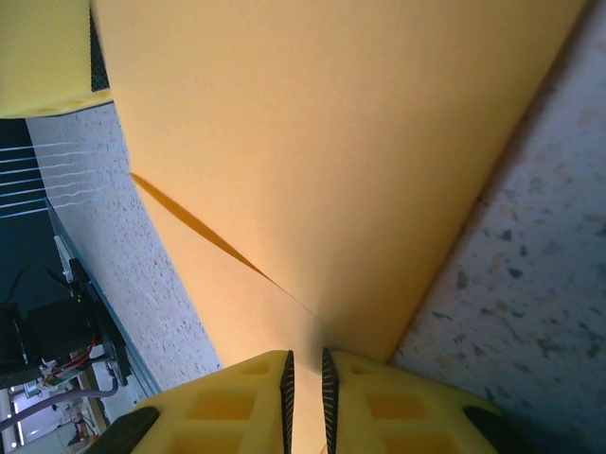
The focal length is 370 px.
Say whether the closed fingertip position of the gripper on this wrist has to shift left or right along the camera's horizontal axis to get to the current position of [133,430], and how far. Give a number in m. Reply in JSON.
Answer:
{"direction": "left", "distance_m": 0.028}

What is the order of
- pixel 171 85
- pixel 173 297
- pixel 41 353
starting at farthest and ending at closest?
pixel 41 353 > pixel 173 297 > pixel 171 85

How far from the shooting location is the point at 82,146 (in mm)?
275

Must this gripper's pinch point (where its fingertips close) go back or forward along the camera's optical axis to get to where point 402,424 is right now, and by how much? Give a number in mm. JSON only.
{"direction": "back", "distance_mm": 35}

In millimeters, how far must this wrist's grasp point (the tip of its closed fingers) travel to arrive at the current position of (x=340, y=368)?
18

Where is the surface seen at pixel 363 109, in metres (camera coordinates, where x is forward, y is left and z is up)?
(0.064, -0.010, 0.021)

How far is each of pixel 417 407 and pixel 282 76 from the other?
0.228 ft

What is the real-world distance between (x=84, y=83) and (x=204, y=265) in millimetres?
71

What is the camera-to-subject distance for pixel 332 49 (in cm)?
6.5

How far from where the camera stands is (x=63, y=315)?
412mm

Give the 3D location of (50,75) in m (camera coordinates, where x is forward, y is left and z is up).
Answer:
(0.104, 0.072, 0.044)

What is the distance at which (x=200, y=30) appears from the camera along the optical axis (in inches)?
3.58

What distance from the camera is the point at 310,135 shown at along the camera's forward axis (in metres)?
0.076

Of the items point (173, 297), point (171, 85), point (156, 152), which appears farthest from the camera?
point (173, 297)

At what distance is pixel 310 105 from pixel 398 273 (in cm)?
3.7

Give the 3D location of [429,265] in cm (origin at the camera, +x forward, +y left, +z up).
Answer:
(6.5, -2.2, -0.6)

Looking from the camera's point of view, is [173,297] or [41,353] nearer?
[173,297]

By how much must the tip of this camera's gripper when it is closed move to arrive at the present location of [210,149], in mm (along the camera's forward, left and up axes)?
(14, 28, 58)

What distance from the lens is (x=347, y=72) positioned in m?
0.064

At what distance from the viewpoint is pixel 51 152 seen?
16.72 inches

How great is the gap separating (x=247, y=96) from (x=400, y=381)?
0.230ft

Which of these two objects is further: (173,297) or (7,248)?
(7,248)

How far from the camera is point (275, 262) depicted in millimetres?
100

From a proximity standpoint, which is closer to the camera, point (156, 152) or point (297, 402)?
point (297, 402)

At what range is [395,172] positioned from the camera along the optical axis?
0.064 m

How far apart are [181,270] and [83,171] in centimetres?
19.1
